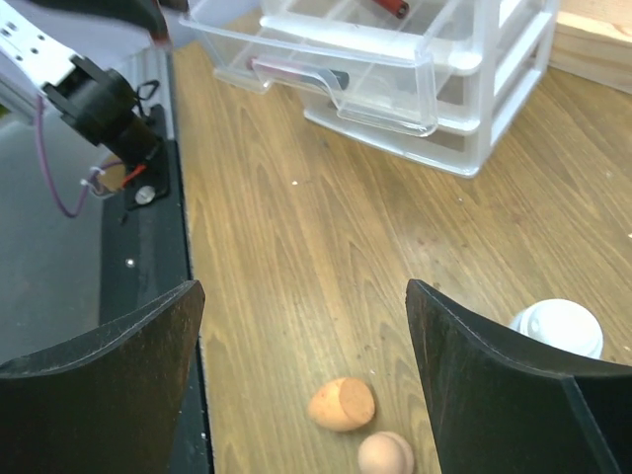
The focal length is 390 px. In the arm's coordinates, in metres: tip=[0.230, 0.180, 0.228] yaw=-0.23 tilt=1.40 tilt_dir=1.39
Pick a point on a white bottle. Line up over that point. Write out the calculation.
White bottle: at (560, 323)
Going straight down, the gripper lands at: (388, 383)
Error right in the picture ~ 0.099 m
Error up in the picture ~ -0.006 m (measured parallel to the ground, though from here the point appears above the landing spot)
Picture right, in the arm's axes = (cos(yaw), sin(yaw)) = (cos(-0.23), sin(-0.23)) = (0.974, -0.228)
Picture up, in the arm's axes = (-sin(yaw), cos(yaw)) = (0.228, 0.974)
Move = error right * picture right + error up * picture up = 0.099 * (0.974, -0.228) + (-0.006) * (0.228, 0.974) = (0.095, -0.028) m
New position = tip + move = (0.230, 0.180) + (0.095, -0.028) = (0.325, 0.152) m
Distance to move = sqrt(0.095**2 + (-0.028)**2) = 0.099 m
Lined up before the move (within 0.02 m)? 0.099 >= 0.02, so no
